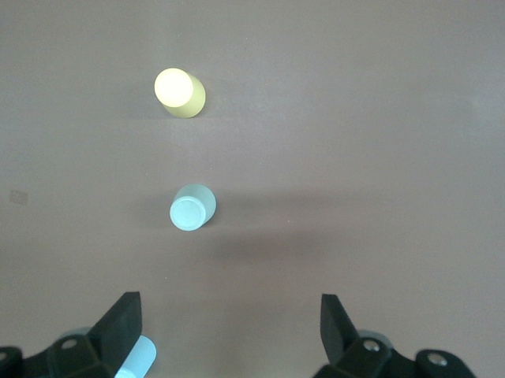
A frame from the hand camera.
What's the left/right, up/down, in/out move that gets the jaws onto the light blue cup at column 193, row 205, in centimetres? 8.1 cm left / 0.0 cm up / 31.4 cm forward.
